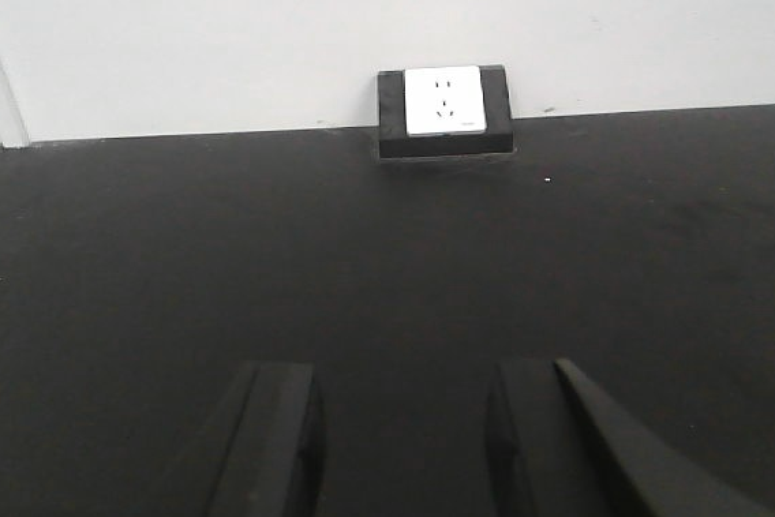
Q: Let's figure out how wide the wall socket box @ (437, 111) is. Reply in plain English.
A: My estimate is 14.4 cm.
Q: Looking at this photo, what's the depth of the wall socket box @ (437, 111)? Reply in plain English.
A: It's about 74.5 cm away.
